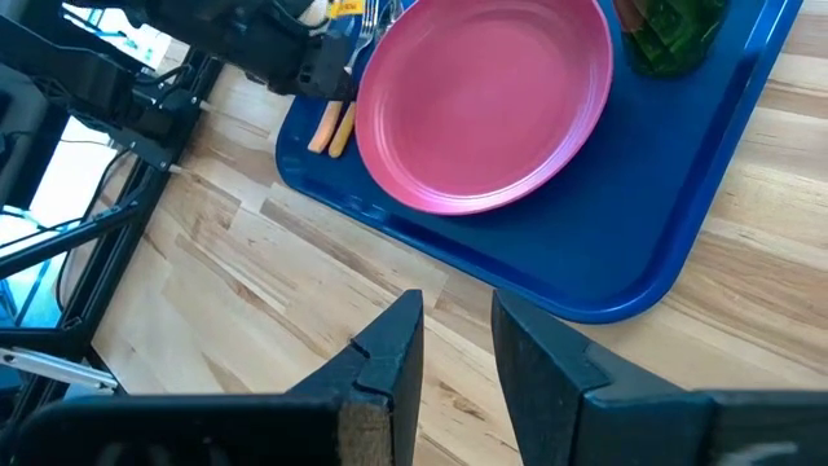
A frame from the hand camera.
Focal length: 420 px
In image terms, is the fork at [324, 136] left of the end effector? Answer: Yes.
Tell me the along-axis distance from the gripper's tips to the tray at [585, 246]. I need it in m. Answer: About 0.228 m.
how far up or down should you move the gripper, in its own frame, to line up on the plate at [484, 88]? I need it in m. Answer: 0.045 m up.
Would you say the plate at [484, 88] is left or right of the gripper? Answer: Right.
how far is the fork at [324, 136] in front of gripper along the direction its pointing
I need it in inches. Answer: About 16.2 in.
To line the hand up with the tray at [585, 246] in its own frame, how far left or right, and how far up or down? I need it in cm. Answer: 12.5 cm to the right; 7.7 cm down.
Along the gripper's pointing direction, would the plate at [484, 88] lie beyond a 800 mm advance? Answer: No.
